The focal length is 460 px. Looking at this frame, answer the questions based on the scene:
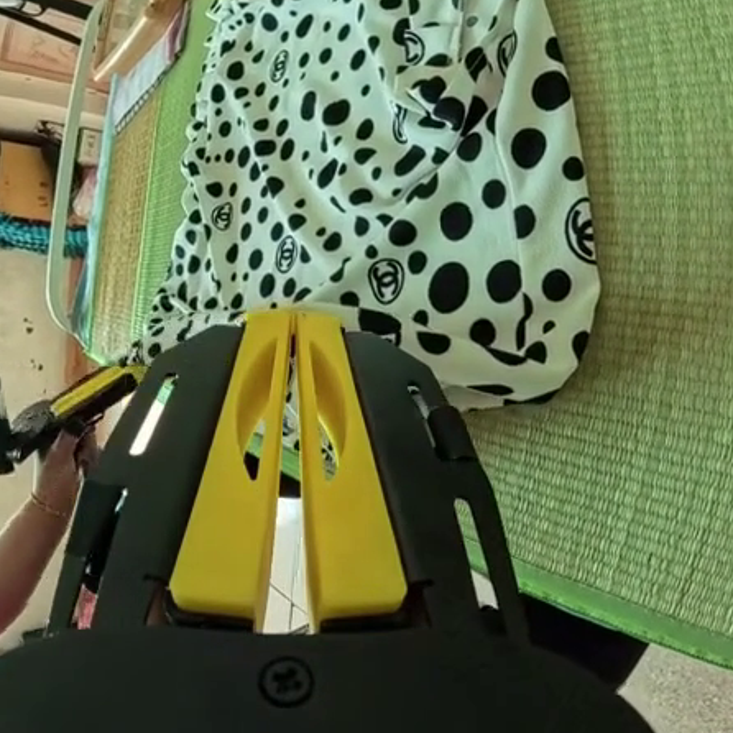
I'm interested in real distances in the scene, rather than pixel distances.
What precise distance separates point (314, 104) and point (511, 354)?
0.279 metres

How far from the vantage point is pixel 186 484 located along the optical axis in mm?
72

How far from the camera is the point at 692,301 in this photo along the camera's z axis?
205 millimetres

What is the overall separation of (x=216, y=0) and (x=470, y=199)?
53.5 cm

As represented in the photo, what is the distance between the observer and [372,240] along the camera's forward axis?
32.7 cm

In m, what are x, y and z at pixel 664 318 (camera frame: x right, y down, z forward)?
(0.157, -0.022, 0.215)

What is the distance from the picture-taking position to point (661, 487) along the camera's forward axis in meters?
0.214

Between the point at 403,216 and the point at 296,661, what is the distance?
0.970ft

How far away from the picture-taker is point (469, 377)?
0.268m

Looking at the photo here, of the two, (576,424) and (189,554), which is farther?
(576,424)

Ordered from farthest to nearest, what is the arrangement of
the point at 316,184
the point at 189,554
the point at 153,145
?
the point at 153,145 > the point at 316,184 > the point at 189,554

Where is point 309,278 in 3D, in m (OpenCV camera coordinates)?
(-0.047, -0.075, 0.382)

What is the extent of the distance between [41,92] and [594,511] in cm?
226.3

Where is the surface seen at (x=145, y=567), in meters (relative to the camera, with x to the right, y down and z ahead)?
(-0.032, 0.031, 0.060)

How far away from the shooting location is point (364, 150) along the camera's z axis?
1.094ft

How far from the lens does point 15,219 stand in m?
1.766

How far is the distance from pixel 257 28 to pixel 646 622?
620 millimetres

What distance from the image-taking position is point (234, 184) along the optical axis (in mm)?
463

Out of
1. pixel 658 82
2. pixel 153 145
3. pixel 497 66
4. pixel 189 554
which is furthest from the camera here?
pixel 153 145

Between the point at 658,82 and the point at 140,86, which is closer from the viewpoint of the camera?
the point at 658,82

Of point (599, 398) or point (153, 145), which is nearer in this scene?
point (599, 398)

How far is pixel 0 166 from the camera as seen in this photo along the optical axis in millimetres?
1610

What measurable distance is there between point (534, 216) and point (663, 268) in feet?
0.259
